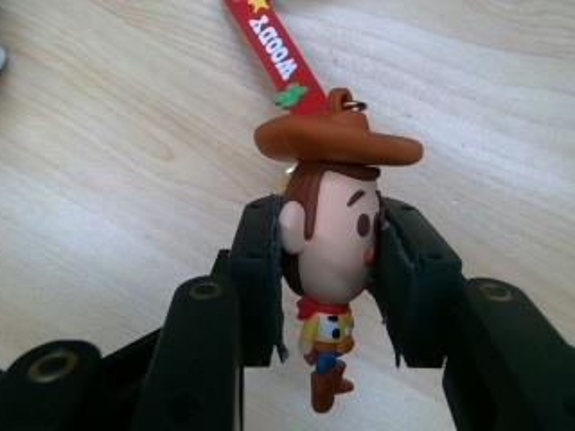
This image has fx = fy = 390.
> Roughly how far is the point at (x=142, y=94) from the small cowboy figure keychain at (x=329, y=243) in the actual scene? [m]
0.148
> Quick one: depth of the small cowboy figure keychain at (x=329, y=243)? [m]
0.088
> Guess how far the point at (x=187, y=290) is from the lens. [m]
0.072
> Give the depth of the point at (x=97, y=313) relative to the camera. [m]
0.195
